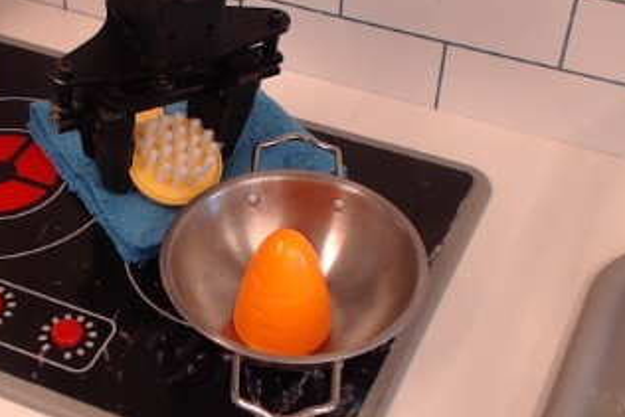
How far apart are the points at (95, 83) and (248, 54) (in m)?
0.066
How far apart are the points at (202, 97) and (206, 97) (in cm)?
0.4
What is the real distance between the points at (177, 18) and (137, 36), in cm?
2.7
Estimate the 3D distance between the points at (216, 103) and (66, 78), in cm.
8.2
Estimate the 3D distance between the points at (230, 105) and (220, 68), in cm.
1.7
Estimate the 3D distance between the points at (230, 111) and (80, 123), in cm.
6.6
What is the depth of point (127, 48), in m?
0.462
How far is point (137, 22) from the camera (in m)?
0.458
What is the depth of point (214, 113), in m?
0.512
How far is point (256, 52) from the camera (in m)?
0.487
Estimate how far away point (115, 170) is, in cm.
48.9
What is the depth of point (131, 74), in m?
0.455
